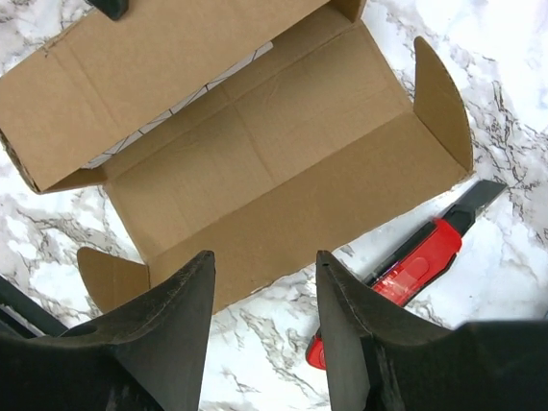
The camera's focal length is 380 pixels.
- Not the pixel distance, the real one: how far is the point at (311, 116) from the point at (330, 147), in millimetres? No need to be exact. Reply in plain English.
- Just about 26 mm.
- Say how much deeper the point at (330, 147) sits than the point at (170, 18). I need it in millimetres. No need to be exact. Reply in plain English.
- 72 mm behind.
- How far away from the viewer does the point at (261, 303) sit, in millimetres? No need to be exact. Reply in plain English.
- Somewhere near 302 mm.
